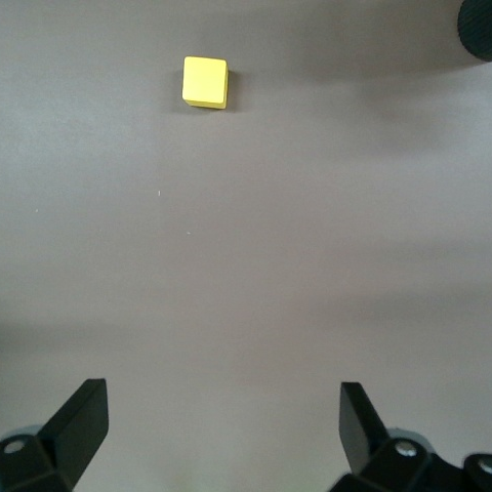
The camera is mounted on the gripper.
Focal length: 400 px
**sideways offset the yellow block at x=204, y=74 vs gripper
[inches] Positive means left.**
+1.8

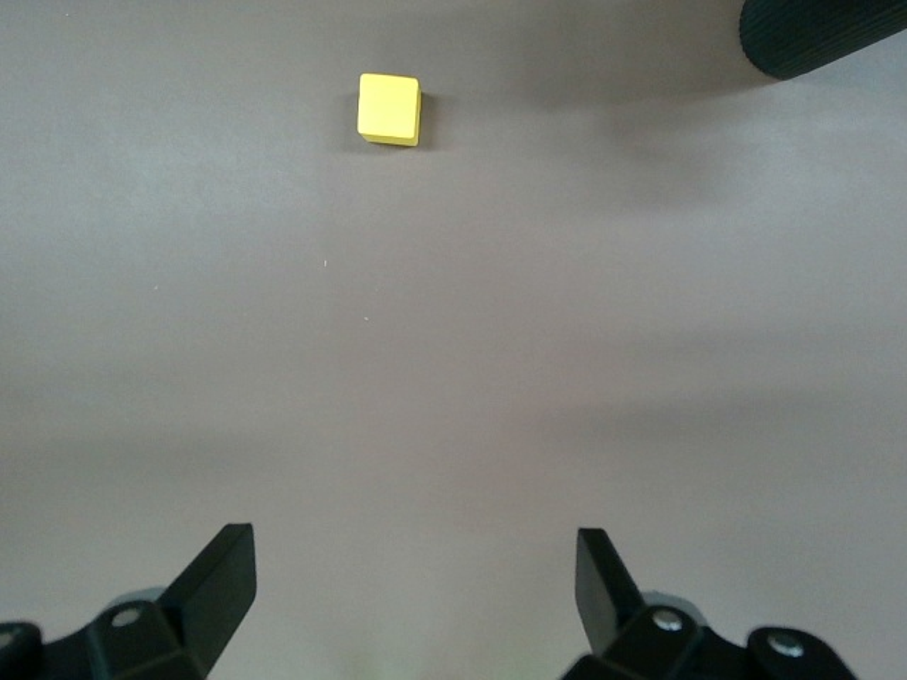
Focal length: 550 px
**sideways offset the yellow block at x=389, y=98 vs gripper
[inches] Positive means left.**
+1.8

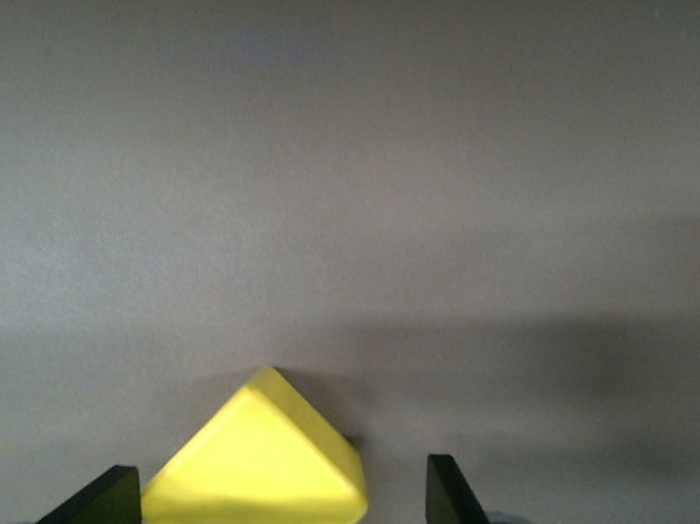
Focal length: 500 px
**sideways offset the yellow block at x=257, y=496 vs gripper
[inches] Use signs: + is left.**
+0.3

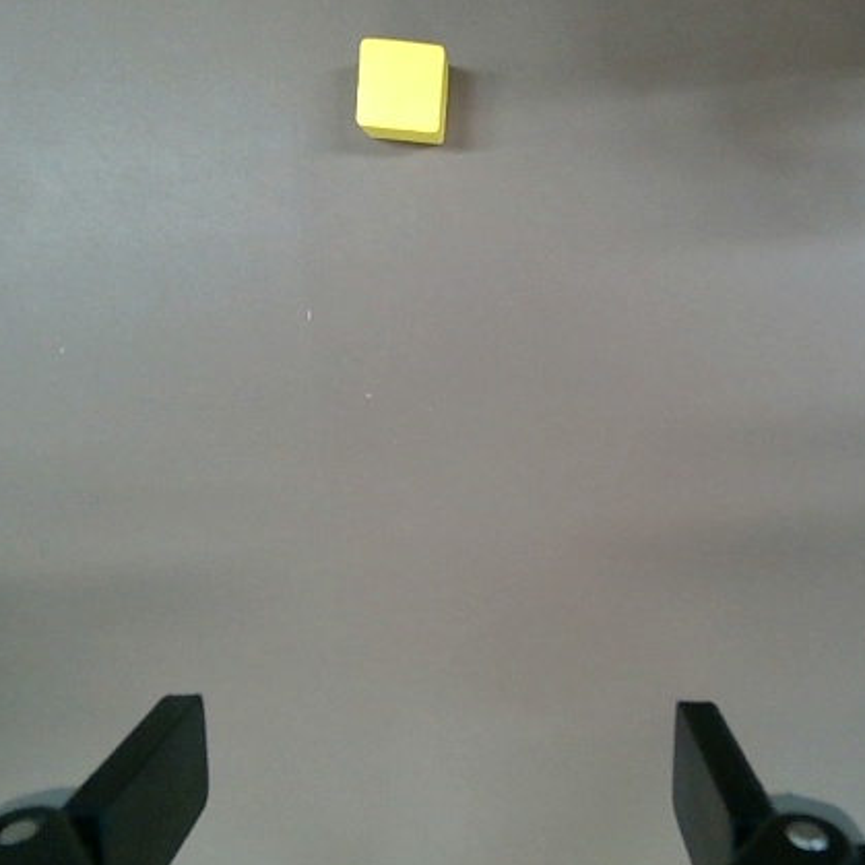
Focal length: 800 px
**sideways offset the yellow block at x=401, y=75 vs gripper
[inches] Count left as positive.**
+1.8

